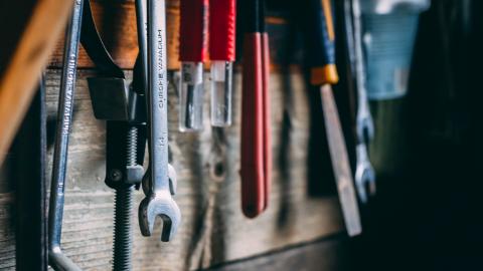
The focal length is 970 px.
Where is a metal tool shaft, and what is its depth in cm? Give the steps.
Position in the image: (340, 163)
Opposite edges: (324, 84), (354, 235)
Size in pixels = sqrt((354 - 324)**2 + (235 - 84)**2) = 154 px
True size ~ 11.9 cm
Depth = focal length * true size / size in pixels = 970 * 11.9 / 154 = 75.0 cm
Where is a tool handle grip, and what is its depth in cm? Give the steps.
Position in the image: (253, 125)
Opposite edges: (253, 33), (253, 216)
Size in pixels = 216 - 33 = 183 px
True size ~ 12.5 cm
Depth = focal length * true size / size in pixels = 970 * 12.5 / 183 = 66.3 cm
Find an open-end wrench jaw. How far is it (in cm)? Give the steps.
Position in the image: (364, 174)
Opposite edges: (361, 144), (366, 202)
Size in pixels = sqrt((366 - 361)**2 + (202 - 144)**2) = 58 px
True size ~ 4.7 cm
Depth = focal length * true size / size in pixels = 970 * 4.7 / 58 = 78.6 cm
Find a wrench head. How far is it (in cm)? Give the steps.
Position in the image: (161, 211)
Opposite edges: (153, 194), (167, 241)
Size in pixels = sqrt((167 - 153)**2 + (241 - 194)**2) = 49 px
True size ~ 3.0 cm
Depth = focal length * true size / size in pixels = 970 * 3.0 / 49 = 59.4 cm
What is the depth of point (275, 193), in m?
0.760
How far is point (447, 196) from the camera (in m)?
0.856
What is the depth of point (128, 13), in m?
0.641
